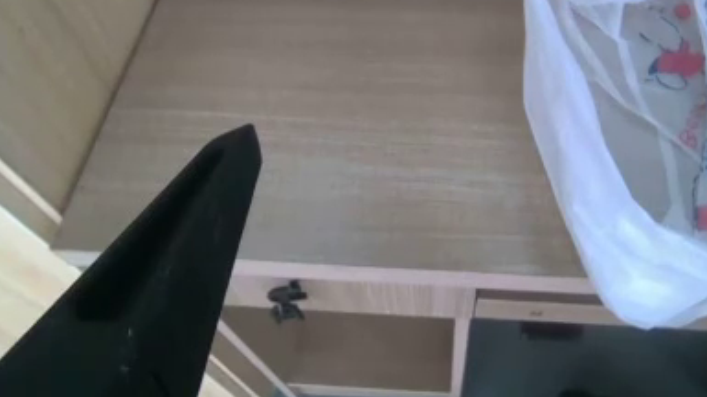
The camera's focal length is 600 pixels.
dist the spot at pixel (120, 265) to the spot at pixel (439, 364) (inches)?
36.4 inches
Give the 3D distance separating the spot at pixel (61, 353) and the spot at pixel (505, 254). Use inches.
Just about 15.0 inches.
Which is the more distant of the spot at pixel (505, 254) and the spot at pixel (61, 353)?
My answer is the spot at pixel (505, 254).
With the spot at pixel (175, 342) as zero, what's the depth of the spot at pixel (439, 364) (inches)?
It's 34.4 inches deeper.
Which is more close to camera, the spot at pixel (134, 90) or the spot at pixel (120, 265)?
That would be the spot at pixel (120, 265).
